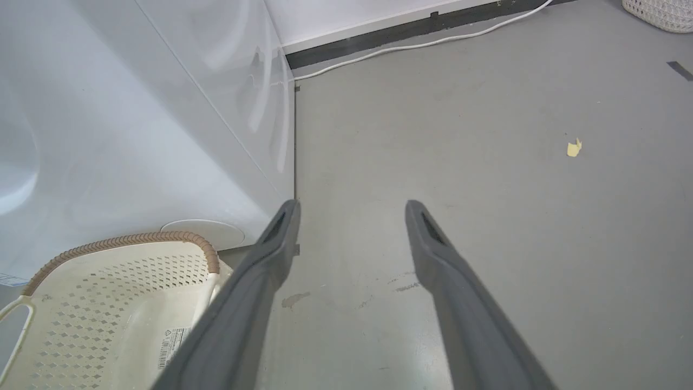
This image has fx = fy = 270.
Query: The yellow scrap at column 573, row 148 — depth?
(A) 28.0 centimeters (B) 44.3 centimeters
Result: B
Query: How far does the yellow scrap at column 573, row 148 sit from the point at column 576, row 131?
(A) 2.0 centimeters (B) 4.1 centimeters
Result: B
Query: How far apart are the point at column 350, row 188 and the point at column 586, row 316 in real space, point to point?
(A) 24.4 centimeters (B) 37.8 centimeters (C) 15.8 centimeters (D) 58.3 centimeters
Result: B
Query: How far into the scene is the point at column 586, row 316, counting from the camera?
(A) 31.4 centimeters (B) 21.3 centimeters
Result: A
